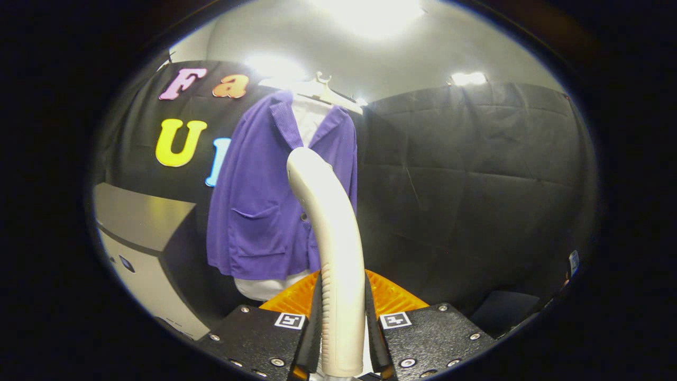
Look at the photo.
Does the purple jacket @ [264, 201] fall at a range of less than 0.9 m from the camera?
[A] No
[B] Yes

B

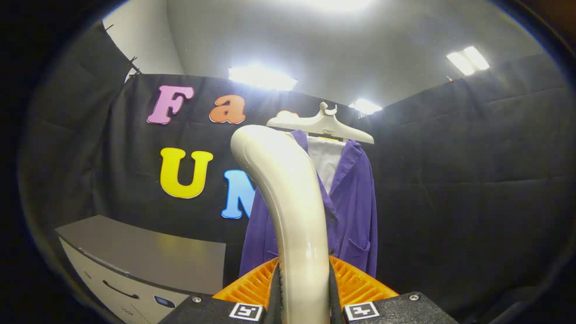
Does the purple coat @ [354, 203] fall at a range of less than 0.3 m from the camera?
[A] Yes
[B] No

B

